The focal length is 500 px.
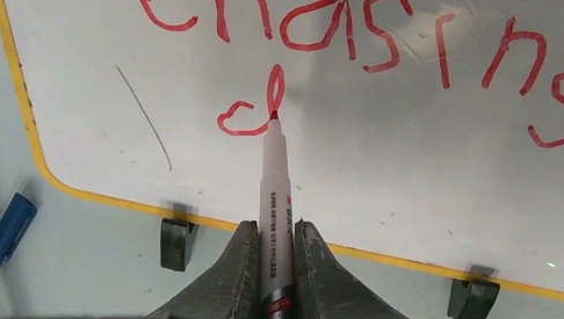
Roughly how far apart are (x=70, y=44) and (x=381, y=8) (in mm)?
121

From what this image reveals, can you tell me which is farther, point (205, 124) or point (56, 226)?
point (56, 226)

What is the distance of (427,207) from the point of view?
21.7 centimetres

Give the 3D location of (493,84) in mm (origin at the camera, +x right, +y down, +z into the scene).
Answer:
(76, -27, 179)

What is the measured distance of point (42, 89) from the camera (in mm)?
214

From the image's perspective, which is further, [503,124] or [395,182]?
[395,182]

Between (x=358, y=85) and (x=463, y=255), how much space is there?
0.10 meters

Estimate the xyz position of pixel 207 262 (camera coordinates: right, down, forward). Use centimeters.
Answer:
(-4.0, 5.5, 26.5)

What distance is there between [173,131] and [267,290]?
123 millimetres

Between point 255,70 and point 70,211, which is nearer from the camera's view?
point 255,70

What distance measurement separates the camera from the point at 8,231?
0.880 ft

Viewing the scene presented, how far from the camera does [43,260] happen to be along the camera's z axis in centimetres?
27.2

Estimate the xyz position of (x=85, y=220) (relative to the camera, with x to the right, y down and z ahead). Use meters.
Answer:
(-0.110, 0.034, 0.276)

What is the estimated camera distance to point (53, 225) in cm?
27.6

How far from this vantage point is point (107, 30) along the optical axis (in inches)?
7.56

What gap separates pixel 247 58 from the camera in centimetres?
18.9

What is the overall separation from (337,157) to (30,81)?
134 millimetres

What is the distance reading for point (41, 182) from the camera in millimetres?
281

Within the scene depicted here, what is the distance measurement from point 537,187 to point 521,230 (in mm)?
24

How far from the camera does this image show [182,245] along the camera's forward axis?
0.802 feet

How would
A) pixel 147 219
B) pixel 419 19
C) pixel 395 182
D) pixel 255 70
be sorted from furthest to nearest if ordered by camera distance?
pixel 147 219
pixel 395 182
pixel 255 70
pixel 419 19

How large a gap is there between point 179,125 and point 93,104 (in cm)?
3.8

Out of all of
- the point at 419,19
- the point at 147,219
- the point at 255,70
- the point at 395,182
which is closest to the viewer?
the point at 419,19
